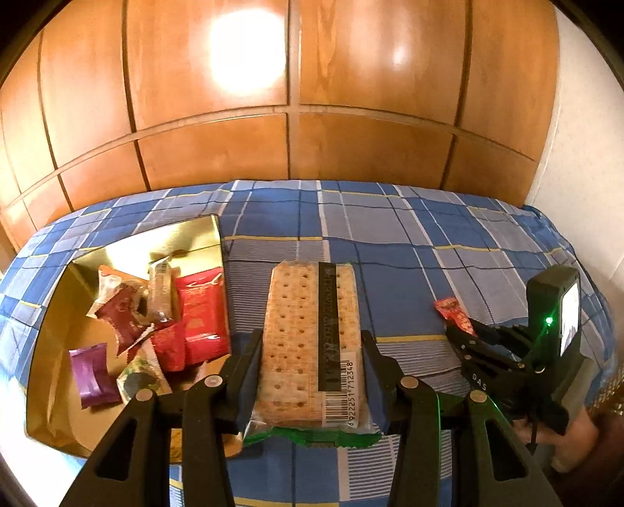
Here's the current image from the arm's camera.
I'd like the distance from the camera to the point at <239, 188>.
(A) 0.449 metres
(B) 1.450 metres
(C) 0.807 metres
(D) 0.250 metres
Answer:
A
I need to know: is the point at <487, 231> over 0.3 metres from the camera?
(A) Yes
(B) No
Answer:
A
Tell me: the point at <344, 344> or the point at <188, 109>, which is nearer the camera?
(A) the point at <344, 344>
(B) the point at <188, 109>
Answer:
A
How far off is the point at <417, 198> from whoever took this picture?
(A) 0.153 metres
(B) 0.456 metres
(C) 0.089 metres
(D) 0.264 metres
Answer:
B
distance camera the point at <238, 194>
(A) 0.202 metres
(B) 0.934 metres
(C) 2.007 metres
(D) 0.435 metres
Answer:
D
